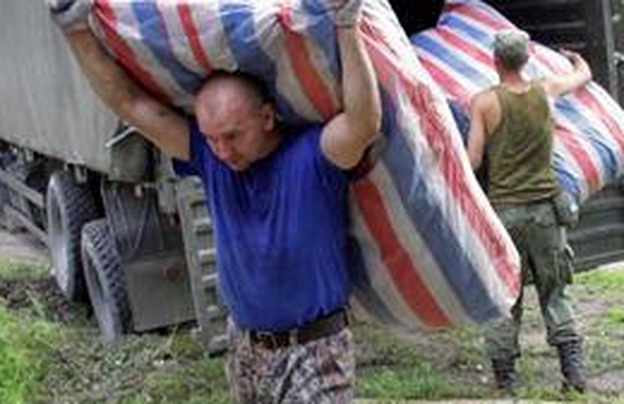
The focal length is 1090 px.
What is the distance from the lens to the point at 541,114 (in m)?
5.06

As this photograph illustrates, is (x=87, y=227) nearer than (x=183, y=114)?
No

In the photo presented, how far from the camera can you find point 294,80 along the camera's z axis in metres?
2.60

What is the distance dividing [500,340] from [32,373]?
2.54 metres

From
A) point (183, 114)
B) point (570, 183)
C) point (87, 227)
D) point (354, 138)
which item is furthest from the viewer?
point (87, 227)

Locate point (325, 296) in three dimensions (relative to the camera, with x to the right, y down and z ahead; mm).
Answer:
(34, 242, 2763)

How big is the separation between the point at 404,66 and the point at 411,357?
3.64 metres

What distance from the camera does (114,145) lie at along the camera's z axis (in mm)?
5041

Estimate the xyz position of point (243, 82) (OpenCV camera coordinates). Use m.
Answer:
(-0.17, -0.29, 2.67)

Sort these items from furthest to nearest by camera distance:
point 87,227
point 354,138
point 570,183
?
1. point 87,227
2. point 570,183
3. point 354,138

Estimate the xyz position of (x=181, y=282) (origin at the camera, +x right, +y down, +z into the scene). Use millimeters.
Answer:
(-772, 478, 6468)

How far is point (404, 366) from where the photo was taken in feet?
19.3

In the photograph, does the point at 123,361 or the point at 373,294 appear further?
the point at 123,361

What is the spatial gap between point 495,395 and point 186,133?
110 inches

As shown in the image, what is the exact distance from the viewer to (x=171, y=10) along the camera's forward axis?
2.66m

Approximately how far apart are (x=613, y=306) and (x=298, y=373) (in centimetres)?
466

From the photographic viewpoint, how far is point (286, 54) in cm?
254

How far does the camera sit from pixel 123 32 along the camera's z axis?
2.72 m

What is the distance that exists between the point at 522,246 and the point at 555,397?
2.41 feet

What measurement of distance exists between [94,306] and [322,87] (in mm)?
4744

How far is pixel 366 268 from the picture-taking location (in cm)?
292

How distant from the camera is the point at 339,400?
280 cm

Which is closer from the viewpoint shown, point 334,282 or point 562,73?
point 334,282
